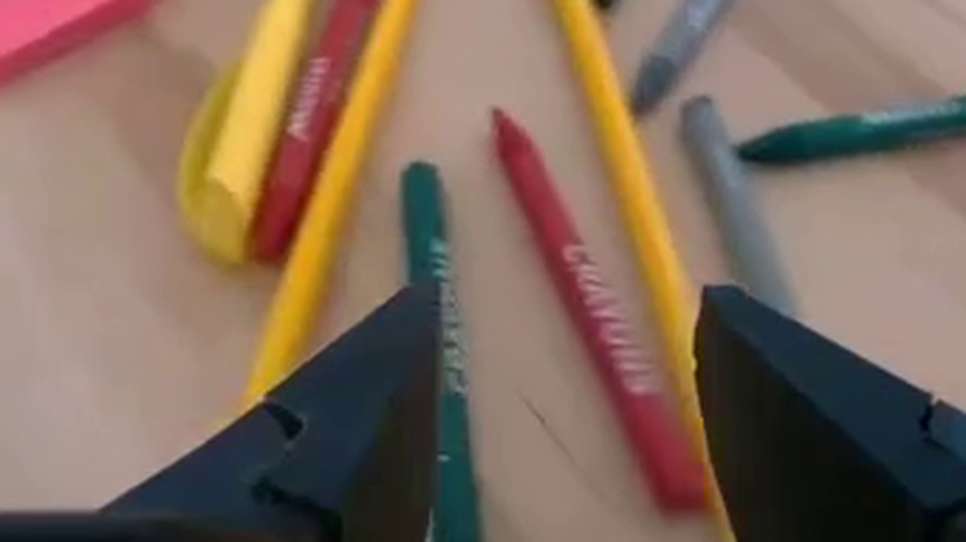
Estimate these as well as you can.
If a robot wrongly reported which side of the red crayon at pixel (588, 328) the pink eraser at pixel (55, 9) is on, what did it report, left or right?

right

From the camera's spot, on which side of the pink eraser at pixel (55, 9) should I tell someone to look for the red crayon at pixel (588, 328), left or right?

right

